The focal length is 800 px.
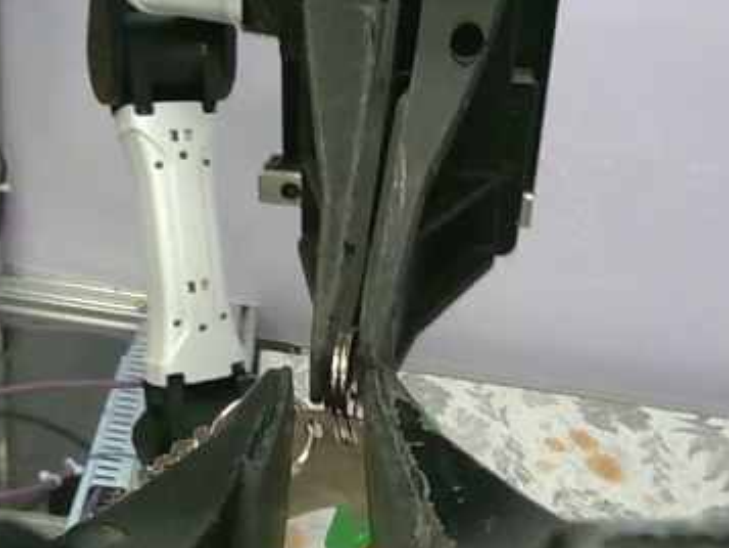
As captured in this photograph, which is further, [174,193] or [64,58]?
[64,58]

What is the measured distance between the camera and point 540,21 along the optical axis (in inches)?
8.18

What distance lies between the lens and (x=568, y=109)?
806 mm

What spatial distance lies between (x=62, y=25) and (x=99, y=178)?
0.516ft

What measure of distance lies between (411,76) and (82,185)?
707mm

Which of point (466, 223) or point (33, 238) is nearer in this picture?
point (466, 223)

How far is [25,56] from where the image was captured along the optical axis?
745 mm

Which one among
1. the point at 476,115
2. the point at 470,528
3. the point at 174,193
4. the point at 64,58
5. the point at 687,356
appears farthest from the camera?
the point at 687,356

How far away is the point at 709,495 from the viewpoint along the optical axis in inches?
32.06

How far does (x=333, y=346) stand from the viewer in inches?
6.27

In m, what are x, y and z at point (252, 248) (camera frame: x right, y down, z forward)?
(-0.123, -0.028, 0.873)

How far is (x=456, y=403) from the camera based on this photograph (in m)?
0.85

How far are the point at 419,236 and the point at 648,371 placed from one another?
2.876 ft

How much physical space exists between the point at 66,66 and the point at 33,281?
0.25m

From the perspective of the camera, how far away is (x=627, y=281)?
91.6cm

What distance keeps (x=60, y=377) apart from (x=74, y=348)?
0.05m

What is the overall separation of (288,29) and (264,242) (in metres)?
0.67

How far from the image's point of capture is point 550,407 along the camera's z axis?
87.8 cm

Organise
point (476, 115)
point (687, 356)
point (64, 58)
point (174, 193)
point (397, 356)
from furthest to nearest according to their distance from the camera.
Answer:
point (687, 356)
point (64, 58)
point (174, 193)
point (476, 115)
point (397, 356)

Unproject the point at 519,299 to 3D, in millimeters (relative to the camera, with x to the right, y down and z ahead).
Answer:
(176, 29, 920)

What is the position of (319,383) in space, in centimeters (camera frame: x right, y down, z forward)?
(-0.9, 2.2, 15.9)

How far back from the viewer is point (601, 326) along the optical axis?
0.94m

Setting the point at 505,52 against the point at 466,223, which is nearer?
the point at 505,52
